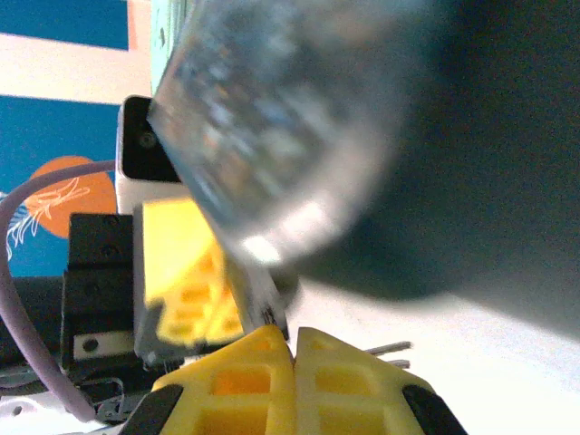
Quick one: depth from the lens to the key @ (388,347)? 0.186 m, roughly.
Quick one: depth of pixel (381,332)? 0.191 m, roughly.
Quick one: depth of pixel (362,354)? 0.076 m, roughly.
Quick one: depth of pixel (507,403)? 0.125 m, roughly.
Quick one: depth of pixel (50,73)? 0.668 m, roughly.
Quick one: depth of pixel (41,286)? 0.196 m, roughly.
